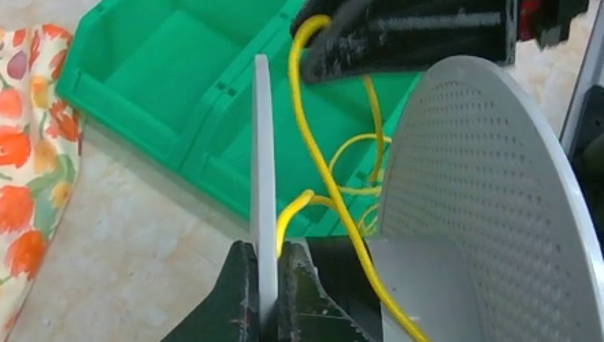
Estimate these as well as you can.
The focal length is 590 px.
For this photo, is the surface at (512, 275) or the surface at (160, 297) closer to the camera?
the surface at (512, 275)
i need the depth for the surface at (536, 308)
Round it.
~14 cm
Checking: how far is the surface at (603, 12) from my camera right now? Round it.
~68 cm
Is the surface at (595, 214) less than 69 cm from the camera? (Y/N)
Y
